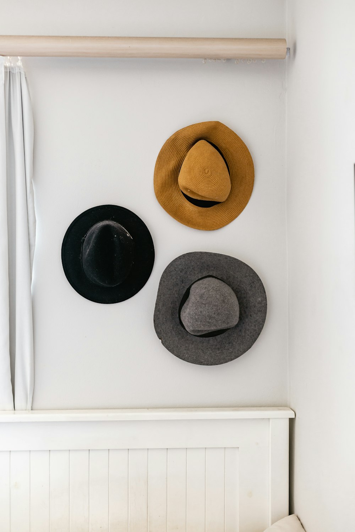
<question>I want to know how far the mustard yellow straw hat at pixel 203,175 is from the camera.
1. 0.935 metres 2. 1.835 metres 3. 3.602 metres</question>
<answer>2</answer>
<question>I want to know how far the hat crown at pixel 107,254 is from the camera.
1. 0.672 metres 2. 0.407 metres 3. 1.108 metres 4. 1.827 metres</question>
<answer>4</answer>
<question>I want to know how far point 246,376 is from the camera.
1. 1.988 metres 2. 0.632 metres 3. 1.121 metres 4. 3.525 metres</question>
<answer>1</answer>
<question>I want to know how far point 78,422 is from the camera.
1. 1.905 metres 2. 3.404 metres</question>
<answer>1</answer>
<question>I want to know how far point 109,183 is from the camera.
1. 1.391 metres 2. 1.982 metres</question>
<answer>2</answer>
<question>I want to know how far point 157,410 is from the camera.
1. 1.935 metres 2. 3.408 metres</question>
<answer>1</answer>
